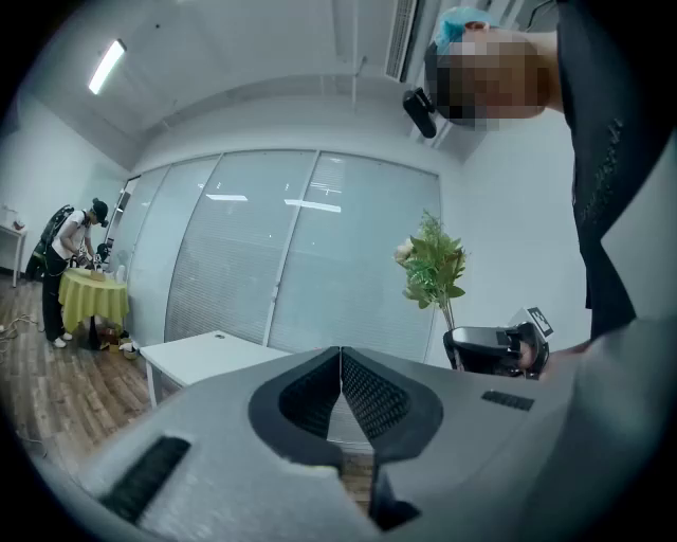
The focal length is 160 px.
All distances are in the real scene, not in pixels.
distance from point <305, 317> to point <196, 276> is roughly 94.7 centimeters
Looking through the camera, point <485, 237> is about 91.3 centimeters away.
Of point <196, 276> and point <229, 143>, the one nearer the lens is point <196, 276>.
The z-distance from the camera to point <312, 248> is 104.3 centimeters.
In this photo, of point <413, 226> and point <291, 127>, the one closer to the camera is point <413, 226>.
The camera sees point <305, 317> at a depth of 97.0 centimeters.
